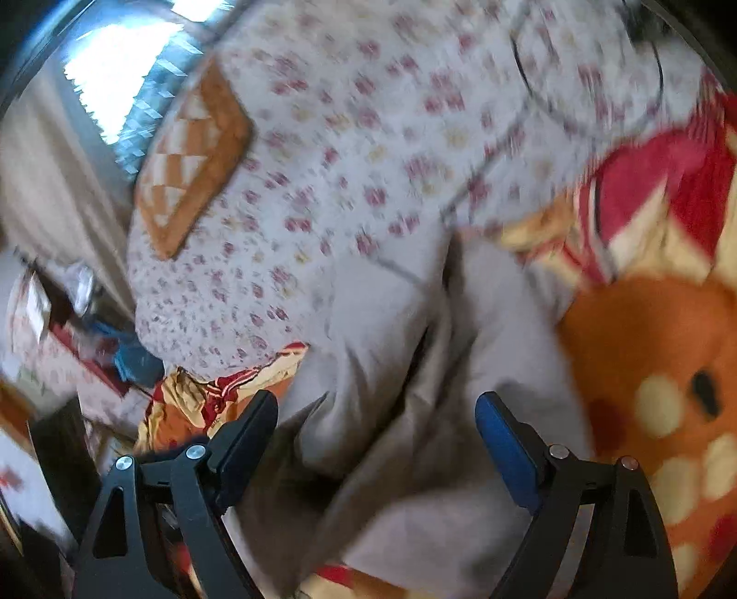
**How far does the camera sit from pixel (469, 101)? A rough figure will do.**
approximately 24 centimetres

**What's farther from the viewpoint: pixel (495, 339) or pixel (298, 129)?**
pixel (298, 129)

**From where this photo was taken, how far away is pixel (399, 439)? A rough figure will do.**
approximately 12 centimetres

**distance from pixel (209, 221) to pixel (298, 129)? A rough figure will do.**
approximately 25 centimetres

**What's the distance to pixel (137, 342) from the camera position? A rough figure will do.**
approximately 90 centimetres

